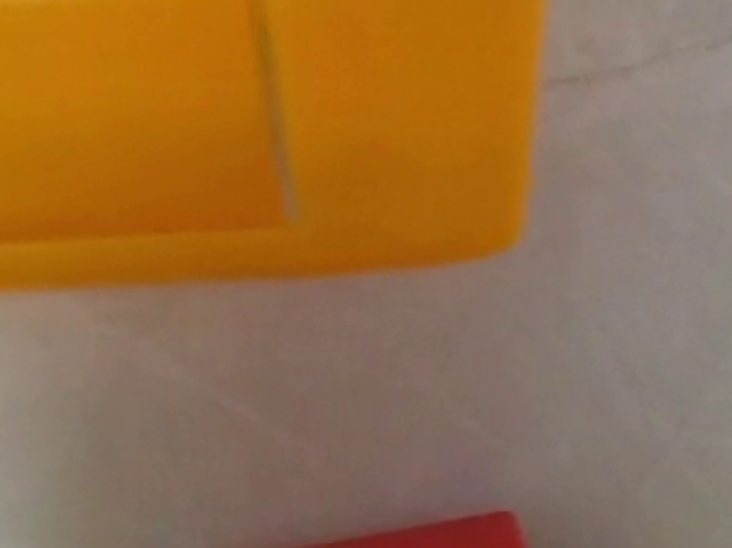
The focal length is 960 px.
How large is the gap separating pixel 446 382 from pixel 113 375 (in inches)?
1.32

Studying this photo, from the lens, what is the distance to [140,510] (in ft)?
0.318

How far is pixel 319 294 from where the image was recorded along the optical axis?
9.5 cm

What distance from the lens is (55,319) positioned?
9.7cm

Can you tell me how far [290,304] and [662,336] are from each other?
0.037 meters

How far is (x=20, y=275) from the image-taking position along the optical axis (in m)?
0.063

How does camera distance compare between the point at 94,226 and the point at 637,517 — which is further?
the point at 637,517

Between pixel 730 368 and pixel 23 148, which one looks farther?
pixel 730 368

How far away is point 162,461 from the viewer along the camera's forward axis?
0.097 meters

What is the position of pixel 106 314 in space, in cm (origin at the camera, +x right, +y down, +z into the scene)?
(-2.6, 0.4, 9.7)

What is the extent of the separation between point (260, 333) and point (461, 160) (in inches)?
1.73

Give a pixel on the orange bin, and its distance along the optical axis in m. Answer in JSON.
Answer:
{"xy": [79, 101], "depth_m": 0.053}

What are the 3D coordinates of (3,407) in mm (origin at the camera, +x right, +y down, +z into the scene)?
(-37, 14, 98)

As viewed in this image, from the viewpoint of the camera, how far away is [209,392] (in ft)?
0.316

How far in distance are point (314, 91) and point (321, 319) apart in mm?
45

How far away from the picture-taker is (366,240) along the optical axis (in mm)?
62

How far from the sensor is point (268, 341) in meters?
0.096

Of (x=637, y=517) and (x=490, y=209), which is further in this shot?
(x=637, y=517)
